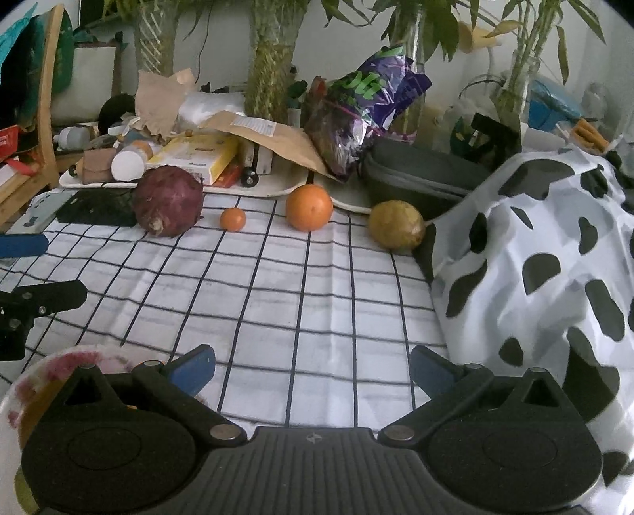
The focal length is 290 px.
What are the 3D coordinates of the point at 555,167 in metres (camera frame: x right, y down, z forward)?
(0.267, -0.120, 0.231)

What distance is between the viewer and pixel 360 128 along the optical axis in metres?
0.358

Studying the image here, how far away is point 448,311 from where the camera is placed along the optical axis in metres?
0.247

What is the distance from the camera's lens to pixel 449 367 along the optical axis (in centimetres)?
9.7

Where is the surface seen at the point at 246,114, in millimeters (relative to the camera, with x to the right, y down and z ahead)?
(-111, -264, 425)

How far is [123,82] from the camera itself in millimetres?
711

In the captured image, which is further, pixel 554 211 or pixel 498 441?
pixel 554 211

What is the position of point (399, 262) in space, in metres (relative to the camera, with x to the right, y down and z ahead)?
(0.091, -0.014, 0.311)

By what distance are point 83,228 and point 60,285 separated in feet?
0.752

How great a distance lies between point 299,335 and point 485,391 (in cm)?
17.2

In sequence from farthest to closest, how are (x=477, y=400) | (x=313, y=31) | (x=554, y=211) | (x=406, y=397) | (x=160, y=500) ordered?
1. (x=313, y=31)
2. (x=554, y=211)
3. (x=406, y=397)
4. (x=477, y=400)
5. (x=160, y=500)

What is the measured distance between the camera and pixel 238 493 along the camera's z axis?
0.039 metres

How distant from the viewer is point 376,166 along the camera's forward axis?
0.327 metres

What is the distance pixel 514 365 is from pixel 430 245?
0.526 ft

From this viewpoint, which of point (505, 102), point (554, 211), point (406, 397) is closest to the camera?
point (406, 397)

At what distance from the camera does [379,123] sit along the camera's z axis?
361mm

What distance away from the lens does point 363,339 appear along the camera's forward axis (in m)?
0.235

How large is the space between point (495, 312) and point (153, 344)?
0.284 metres

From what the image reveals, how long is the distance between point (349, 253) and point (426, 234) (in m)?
0.091

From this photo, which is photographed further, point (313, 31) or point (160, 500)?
point (313, 31)

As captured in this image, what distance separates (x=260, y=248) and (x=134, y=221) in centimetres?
16.5

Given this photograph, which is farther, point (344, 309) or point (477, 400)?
point (344, 309)

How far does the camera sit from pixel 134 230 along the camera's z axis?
0.978 ft
